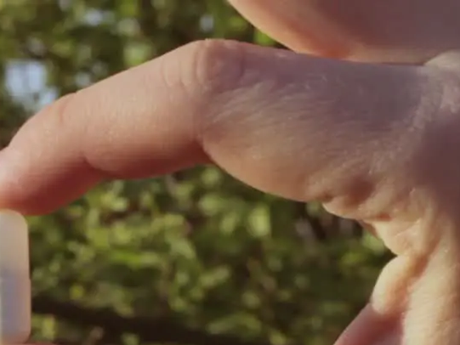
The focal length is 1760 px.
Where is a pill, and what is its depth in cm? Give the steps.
Location: (4, 279)
Endpoints: (2, 210), (6, 343)
Apparent span = √((6 - 2)² + (343 - 210)²) = 133 px
True span ≈ 2.1 cm
Distance from the camera = focal length × true span / apparent span = 1760 × 2.1 / 133 = 27.8 cm
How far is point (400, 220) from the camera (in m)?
0.261
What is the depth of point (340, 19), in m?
0.268
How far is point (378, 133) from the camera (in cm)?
25.8
